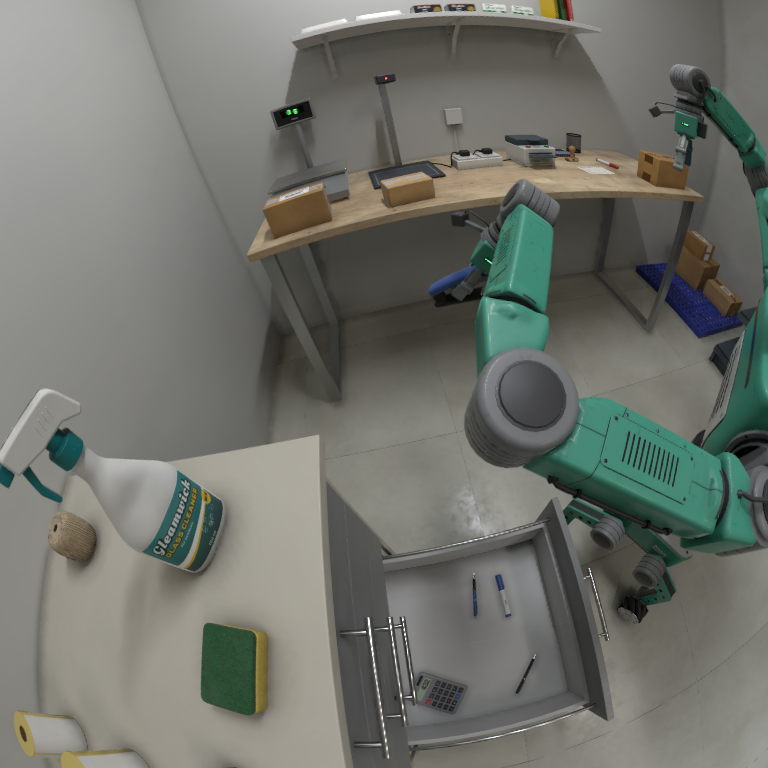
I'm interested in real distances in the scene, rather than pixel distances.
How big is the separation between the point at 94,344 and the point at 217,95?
1.221 metres

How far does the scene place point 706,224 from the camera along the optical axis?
1.496 m

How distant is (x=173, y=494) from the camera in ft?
0.924

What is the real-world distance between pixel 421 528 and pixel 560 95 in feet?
6.919

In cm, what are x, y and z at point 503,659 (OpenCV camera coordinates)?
(33.3, 76.8, 66.8)

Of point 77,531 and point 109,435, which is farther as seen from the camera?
point 109,435

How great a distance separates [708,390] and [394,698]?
1916 mm

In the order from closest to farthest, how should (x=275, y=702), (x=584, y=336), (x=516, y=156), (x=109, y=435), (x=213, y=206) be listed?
(x=275, y=702), (x=109, y=435), (x=516, y=156), (x=213, y=206), (x=584, y=336)

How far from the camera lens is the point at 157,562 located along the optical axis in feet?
1.089

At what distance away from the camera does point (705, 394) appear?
1159mm

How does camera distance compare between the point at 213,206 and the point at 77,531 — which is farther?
the point at 213,206

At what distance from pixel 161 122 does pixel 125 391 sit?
3.759ft

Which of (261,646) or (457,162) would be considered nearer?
(261,646)

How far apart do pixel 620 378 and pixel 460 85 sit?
1.581 metres

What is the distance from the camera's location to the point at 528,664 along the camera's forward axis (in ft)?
2.094

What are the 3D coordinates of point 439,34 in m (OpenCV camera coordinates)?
(0.239, -1.507, 0.860)

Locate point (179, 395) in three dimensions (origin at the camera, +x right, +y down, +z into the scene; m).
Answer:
(-0.668, 0.038, 0.954)

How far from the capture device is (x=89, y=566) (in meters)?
0.331

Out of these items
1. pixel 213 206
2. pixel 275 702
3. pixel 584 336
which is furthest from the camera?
pixel 584 336

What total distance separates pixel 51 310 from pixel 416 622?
1244mm

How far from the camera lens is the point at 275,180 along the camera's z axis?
1213mm

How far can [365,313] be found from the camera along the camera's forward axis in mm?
2031

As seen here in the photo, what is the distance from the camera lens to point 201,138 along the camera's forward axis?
3.577ft
